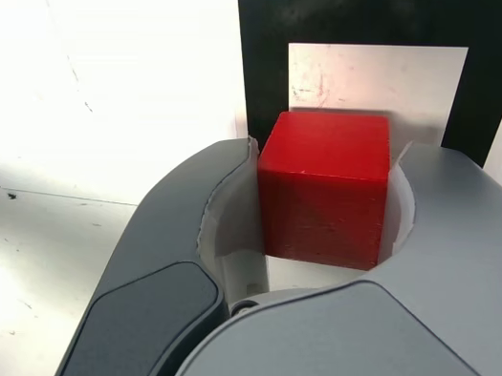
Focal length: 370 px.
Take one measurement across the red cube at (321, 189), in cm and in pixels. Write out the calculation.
True span ≈ 5.4 cm
Edge pixels: (314, 261), (329, 113)
Span in pixels = sqrt((329 - 314)^2 + (261 - 113)^2) = 149 px
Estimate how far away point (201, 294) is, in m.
0.069
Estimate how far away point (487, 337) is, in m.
0.053
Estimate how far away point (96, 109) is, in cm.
17.4
